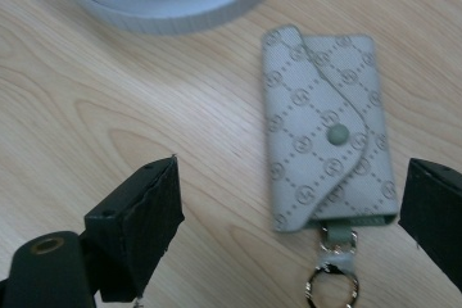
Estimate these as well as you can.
A grasp on the grey key pouch requires a jaw opening of about 6.1 cm.
Measured from the camera, the grey key pouch is 13.5 cm away.
